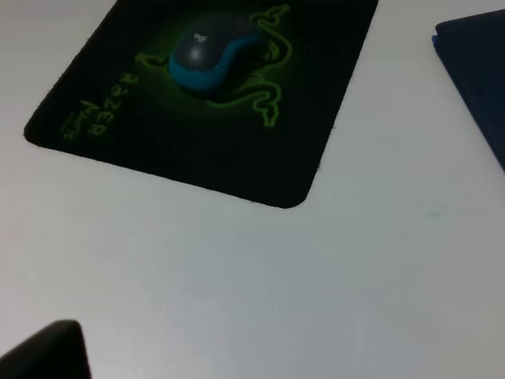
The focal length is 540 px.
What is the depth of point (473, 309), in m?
0.363
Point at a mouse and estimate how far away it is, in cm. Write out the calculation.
Position in the image: (204, 54)
Edges: (187, 27), (231, 66)
Size in pixels = √((231 − 187)² + (66 − 27)²) = 59 px
Physical size ≈ 5.0 cm
Depth = focal length × physical size / size in pixels = 540 × 5.0 / 59 = 45.8 cm
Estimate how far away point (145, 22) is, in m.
0.522
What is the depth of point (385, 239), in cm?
39.1
